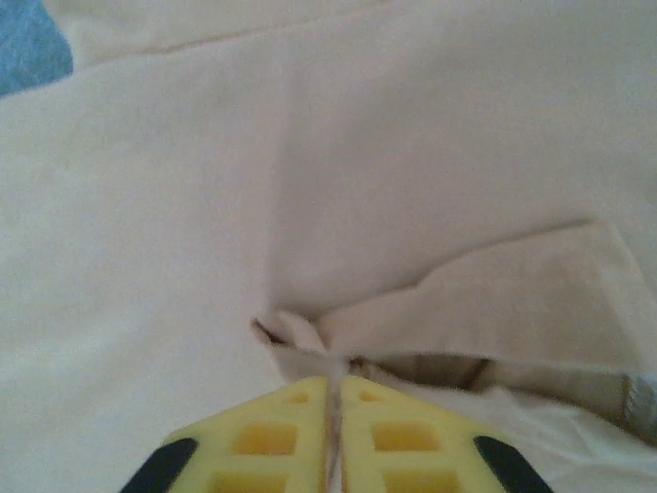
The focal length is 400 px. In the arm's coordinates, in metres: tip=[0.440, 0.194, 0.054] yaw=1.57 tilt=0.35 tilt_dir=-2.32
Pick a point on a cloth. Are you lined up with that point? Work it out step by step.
Cloth: at (335, 359)
Going straight down, the gripper lands at: (354, 351)
Error right in the image ≈ -0.005 m
Error up in the image ≈ -0.002 m
Image right, in the arm's axes = (cos(yaw), sin(yaw)) = (cos(1.57), sin(1.57)) = (0.001, 1.000)
Image up, in the arm's axes = (-sin(yaw), cos(yaw)) = (-1.000, 0.001)
Move = error right * image right + error up * image up = -0.005 * (0.001, 1.000) + (-0.002) * (-1.000, 0.001) = (0.002, -0.005) m
Goal = tip + move = (0.440, 0.194) + (0.002, -0.005) = (0.442, 0.189) m
Length of the move = sqrt(0.002^2 + (-0.005)^2) = 0.005 m
Lined up (within 0.02 m)? 0.005 < 0.02, so yes
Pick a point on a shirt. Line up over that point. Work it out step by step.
Shirt: at (493, 308)
Going straight down, the gripper lands at: (354, 351)
Error right in the image ≈ 0.037 m
Error up in the image ≈ 0.015 m
Image right, in the arm's axes = (cos(yaw), sin(yaw)) = (cos(1.57), sin(1.57)) = (0.001, 1.000)
Image up, in the arm's axes = (-sin(yaw), cos(yaw)) = (-1.000, 0.001)
Move = error right * image right + error up * image up = 0.037 * (0.001, 1.000) + 0.015 * (-1.000, 0.001) = (-0.015, 0.037) m
Goal = tip + move = (0.440, 0.194) + (-0.015, 0.037) = (0.425, 0.231) m
Length of the move = sqrt((-0.015)^2 + 0.037^2) = 0.040 m
Lined up before moving (within 0.02 m)? 0.040 >= 0.02, so no
